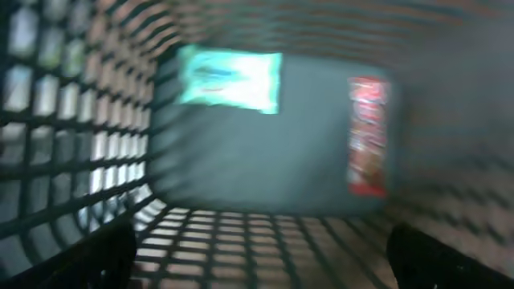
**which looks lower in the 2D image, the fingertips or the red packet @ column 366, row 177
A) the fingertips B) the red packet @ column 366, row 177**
A

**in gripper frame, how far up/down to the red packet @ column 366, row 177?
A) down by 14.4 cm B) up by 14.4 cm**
A

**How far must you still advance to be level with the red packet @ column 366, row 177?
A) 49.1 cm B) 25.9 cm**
B

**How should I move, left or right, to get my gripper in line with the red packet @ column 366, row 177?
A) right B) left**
A

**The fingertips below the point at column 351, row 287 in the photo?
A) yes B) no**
B

